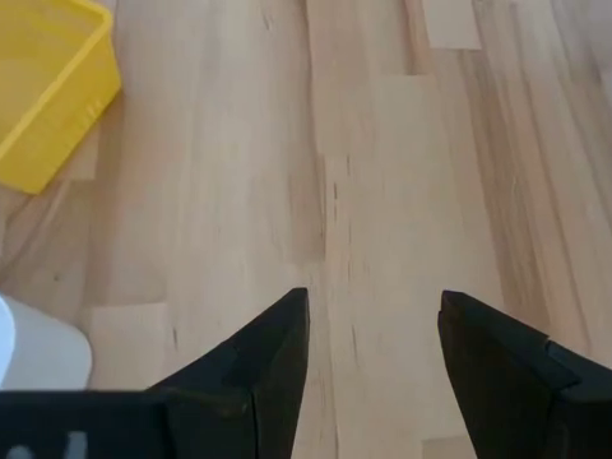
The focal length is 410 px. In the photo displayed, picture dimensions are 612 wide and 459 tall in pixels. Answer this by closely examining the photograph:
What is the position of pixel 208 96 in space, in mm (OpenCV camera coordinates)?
(-66, -91, 290)

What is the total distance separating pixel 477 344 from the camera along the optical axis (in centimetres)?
8.1

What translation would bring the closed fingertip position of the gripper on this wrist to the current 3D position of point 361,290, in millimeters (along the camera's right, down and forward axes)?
(15, 18, 143)

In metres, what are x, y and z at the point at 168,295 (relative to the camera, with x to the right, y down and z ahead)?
(-0.078, 0.038, 0.246)

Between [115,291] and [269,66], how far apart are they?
0.182m

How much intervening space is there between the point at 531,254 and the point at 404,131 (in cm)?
11.9

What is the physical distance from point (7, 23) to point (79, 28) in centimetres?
7.3

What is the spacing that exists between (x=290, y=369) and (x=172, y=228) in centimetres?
19.6

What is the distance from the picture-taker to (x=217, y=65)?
0.978 ft

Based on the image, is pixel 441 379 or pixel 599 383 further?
pixel 441 379

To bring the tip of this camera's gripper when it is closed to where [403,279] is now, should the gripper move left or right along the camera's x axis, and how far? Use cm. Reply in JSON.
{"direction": "right", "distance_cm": 4.2}

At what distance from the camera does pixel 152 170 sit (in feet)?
0.888

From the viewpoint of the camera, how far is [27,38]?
11.38 inches

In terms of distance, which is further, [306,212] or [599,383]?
[306,212]

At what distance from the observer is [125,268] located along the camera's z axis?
0.819ft

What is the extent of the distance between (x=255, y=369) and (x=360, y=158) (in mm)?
230

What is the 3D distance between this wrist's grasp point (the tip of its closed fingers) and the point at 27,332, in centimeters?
14.3

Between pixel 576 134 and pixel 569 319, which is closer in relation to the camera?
pixel 569 319

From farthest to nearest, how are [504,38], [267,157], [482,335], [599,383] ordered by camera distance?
[504,38]
[267,157]
[482,335]
[599,383]

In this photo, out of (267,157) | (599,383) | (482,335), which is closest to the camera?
(599,383)

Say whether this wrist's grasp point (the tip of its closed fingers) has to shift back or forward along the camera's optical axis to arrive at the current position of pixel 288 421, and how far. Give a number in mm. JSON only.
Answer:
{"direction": "back", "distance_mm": 26}

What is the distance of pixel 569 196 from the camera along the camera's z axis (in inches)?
10.92

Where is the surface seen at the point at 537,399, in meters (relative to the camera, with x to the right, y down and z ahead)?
(0.036, 0.027, 0.061)

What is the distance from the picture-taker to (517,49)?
1.041 ft

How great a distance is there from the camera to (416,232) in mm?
264

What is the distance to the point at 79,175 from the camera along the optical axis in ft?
0.876

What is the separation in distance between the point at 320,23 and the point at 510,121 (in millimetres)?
161
